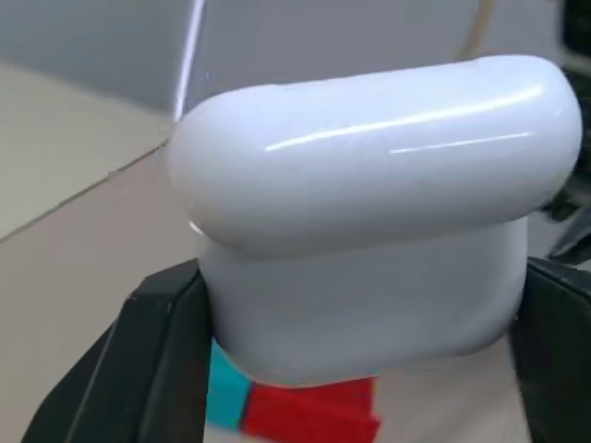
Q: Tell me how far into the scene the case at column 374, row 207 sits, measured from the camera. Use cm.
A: That's 7.7 centimeters.
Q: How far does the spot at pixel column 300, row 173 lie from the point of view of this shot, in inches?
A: Roughly 2.9 inches from the viewpoint.
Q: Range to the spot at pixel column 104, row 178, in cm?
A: It's about 53.2 centimeters away.
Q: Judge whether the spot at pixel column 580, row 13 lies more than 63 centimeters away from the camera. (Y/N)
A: N
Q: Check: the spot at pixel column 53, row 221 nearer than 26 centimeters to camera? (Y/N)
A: N
